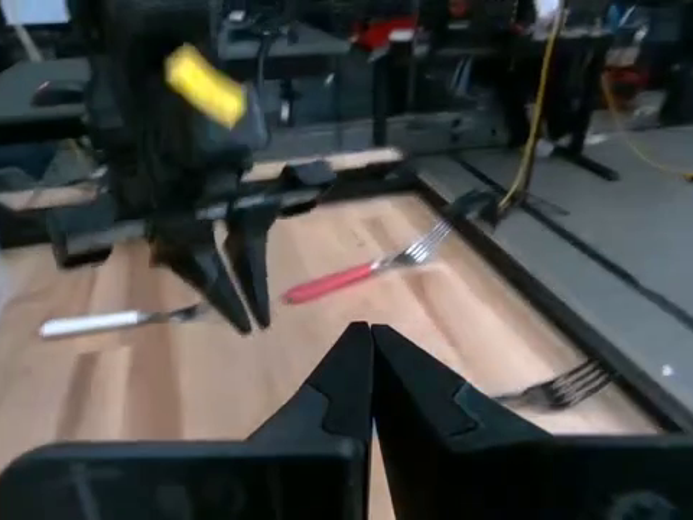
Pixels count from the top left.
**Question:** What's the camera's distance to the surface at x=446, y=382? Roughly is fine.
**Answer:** I'd estimate 3 inches.

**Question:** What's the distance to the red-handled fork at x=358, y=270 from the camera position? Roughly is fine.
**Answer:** Close to 19 inches.

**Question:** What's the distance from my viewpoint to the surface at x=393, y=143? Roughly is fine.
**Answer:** 140 inches from the camera.

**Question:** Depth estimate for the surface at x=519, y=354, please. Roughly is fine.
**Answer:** 15 inches.

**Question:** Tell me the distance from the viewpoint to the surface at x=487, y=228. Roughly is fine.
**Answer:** That's 22 inches.

